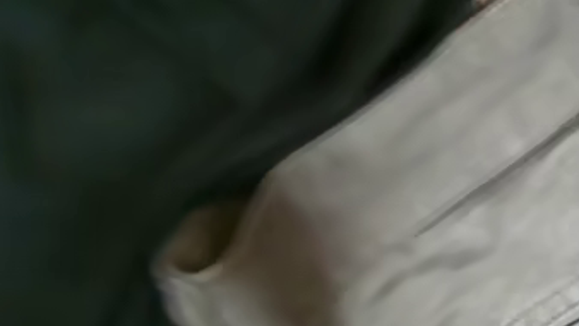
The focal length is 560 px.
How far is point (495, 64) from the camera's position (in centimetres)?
15.7

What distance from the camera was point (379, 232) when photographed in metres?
0.17

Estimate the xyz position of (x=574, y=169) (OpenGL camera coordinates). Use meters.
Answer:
(0.088, -0.002, -0.161)

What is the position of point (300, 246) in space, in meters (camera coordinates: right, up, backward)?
(0.004, -0.024, -0.164)

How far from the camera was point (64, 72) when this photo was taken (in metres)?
0.14

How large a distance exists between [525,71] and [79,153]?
12.5cm

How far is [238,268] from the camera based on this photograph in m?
0.16

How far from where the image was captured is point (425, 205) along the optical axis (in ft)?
0.54

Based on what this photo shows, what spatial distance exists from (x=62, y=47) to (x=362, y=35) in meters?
0.07

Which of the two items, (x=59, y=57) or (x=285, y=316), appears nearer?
(x=59, y=57)

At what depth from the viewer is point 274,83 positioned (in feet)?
0.47

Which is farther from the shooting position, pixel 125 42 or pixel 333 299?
pixel 333 299

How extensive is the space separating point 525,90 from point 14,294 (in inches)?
6.00

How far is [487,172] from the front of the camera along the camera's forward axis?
0.533 feet

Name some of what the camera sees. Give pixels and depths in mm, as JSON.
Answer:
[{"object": "black garment", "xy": [69, 110], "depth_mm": 145}]

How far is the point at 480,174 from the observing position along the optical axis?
0.16 meters

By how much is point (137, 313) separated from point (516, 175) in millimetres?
117
